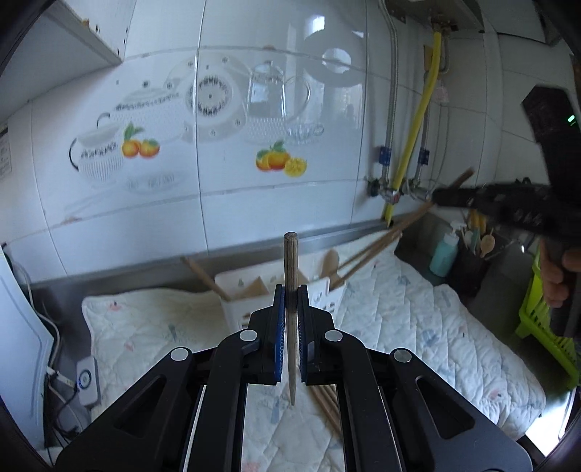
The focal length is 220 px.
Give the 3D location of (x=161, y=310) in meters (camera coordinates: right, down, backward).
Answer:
(-0.251, 0.146, -0.357)

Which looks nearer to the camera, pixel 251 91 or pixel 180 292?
pixel 251 91

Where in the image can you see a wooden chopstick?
[290, 261]

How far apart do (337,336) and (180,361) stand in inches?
2.13

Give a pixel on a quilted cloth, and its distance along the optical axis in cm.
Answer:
[417, 312], 41.0 cm

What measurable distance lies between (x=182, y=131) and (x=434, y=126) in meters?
0.657

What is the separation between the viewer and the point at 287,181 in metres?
0.409

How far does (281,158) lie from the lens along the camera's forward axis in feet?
1.257

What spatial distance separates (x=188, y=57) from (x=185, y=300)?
0.421 metres

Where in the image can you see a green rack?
(541,309)

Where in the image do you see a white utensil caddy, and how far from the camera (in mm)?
(236,305), 257 mm

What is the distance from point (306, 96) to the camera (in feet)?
1.131

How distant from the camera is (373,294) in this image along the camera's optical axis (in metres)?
0.470

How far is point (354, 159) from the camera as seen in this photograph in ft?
1.478

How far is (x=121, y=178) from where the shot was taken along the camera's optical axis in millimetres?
272

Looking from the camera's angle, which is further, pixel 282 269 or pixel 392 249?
pixel 392 249

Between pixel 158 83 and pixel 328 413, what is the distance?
1.779 ft

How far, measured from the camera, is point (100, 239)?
289mm

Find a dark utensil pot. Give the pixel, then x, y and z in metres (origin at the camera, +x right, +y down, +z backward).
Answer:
(472,264), at (0.470, 0.079, -0.443)

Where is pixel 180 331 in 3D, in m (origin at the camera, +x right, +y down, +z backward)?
(-0.208, 0.179, -0.350)

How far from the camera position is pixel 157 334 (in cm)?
33.1

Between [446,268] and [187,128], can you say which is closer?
[187,128]
